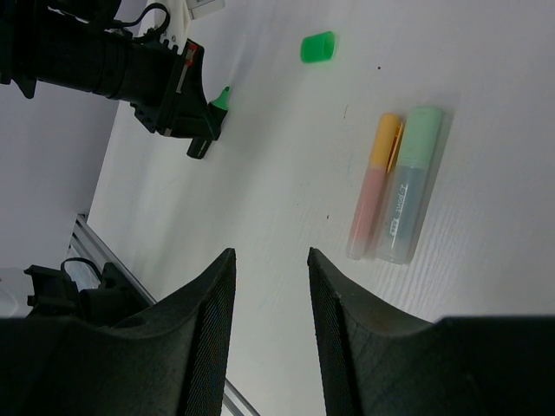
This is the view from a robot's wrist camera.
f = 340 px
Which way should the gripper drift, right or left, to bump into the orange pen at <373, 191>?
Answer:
right
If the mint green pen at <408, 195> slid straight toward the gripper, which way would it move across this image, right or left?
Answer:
left
